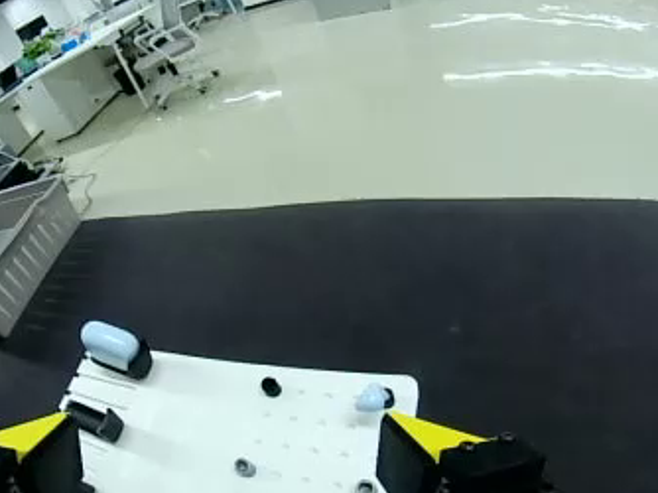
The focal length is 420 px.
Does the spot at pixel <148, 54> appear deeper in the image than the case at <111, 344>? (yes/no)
yes
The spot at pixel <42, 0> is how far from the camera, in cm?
It's 420.6 cm away.
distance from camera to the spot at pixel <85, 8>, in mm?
4526 mm.
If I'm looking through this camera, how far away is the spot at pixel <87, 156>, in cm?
That's 282.3 cm.
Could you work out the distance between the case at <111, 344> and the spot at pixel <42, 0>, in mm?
Close to 6605 mm.
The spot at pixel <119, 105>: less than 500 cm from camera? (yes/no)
yes
